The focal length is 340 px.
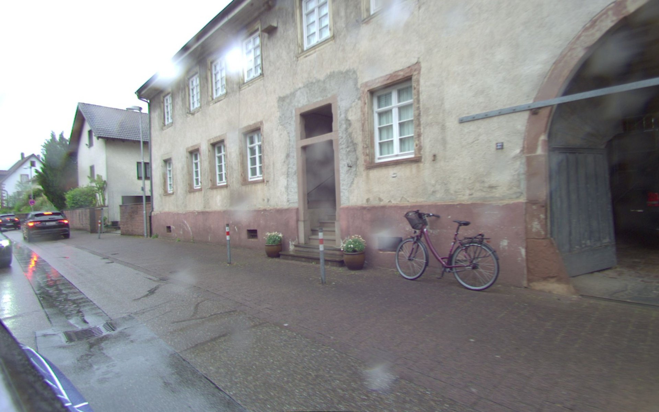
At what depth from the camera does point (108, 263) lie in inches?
377

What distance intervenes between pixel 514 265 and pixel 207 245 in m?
9.86

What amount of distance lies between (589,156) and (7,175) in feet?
264

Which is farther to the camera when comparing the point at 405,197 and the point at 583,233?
the point at 405,197

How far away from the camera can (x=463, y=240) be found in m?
5.32

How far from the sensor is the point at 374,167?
6.91 metres

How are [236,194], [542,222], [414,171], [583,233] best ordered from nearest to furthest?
[542,222] < [583,233] < [414,171] < [236,194]

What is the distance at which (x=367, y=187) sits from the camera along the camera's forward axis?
23.0 ft

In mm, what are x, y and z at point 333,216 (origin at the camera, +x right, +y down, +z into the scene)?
(253, 318, 9258)

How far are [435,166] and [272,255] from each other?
467cm

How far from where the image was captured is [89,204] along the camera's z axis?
26.2 meters

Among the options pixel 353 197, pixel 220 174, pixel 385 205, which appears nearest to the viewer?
pixel 385 205

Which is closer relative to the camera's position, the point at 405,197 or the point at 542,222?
the point at 542,222

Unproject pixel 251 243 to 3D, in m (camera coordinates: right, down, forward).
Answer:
(-2.18, 1.13, 10.19)

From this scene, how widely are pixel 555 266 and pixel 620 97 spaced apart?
10.6ft

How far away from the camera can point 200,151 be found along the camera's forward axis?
1264 cm

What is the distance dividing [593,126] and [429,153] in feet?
8.13

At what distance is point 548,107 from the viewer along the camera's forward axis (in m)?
4.78

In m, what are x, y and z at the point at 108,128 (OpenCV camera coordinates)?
(-15.96, -5.51, 25.37)

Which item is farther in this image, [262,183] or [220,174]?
[220,174]

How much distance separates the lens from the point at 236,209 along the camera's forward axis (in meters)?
10.8

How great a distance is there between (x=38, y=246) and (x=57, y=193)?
16989mm

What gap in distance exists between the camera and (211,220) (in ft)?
39.3
